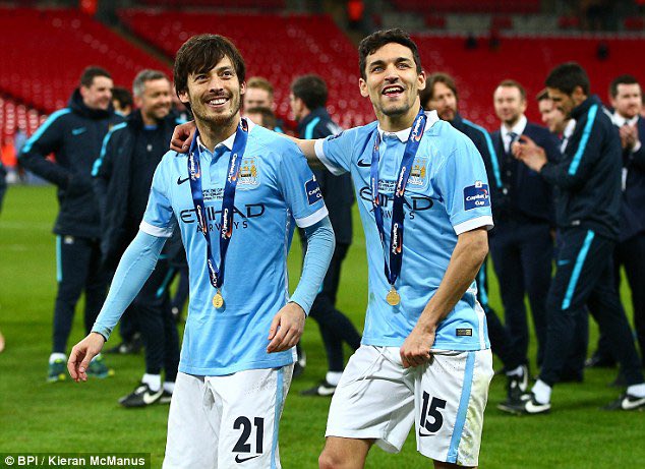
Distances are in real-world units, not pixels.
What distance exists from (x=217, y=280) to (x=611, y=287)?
4127mm

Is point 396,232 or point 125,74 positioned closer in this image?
point 396,232

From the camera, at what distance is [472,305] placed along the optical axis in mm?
3906

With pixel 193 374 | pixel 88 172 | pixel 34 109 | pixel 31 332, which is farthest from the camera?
pixel 34 109

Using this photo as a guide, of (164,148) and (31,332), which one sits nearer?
(164,148)

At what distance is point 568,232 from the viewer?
22.4 feet

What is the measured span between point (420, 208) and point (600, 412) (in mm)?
3473

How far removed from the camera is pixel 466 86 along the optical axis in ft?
118

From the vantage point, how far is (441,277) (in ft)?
12.6

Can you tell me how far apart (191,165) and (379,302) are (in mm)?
835

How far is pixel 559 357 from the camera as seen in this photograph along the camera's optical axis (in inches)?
262

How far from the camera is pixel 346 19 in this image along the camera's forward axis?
3984 cm

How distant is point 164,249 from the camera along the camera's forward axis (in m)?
6.82

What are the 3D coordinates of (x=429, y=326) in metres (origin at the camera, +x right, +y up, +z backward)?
(0.37, -0.31, -3.77)

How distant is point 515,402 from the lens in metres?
6.78

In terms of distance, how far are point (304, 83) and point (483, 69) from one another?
3019cm

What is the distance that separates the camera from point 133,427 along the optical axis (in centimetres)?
634

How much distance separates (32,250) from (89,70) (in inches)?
325

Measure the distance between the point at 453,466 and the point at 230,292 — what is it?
100 cm

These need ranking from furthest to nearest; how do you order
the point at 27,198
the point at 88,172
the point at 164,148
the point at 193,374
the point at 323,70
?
the point at 323,70
the point at 27,198
the point at 88,172
the point at 164,148
the point at 193,374

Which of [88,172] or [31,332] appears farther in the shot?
[31,332]

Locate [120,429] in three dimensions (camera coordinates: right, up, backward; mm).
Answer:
(-1157, -1119, -6285)

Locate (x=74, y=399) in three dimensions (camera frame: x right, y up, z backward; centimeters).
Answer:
(-161, -107, -715)
